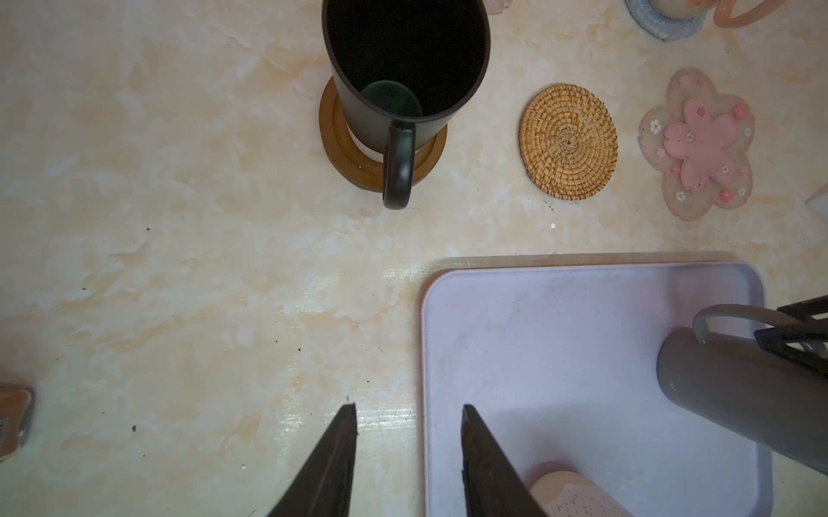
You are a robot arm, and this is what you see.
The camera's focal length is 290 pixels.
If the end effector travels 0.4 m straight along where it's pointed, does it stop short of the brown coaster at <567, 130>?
No

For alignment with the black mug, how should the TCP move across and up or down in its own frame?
The gripper is lined up with the black mug once it moves 0.002 m to the left and 0.098 m up.

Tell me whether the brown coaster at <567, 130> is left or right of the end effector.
Relative to my fingers, the brown coaster at <567, 130> is on my right.

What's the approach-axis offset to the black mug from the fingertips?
Measured along the approach axis, the fingertips are short of the black mug by 0.214 m.

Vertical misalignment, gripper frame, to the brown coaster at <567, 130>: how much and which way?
In tool coordinates, the vertical delta from the gripper's pointing axis to the brown coaster at <567, 130> is 0.061 m up.

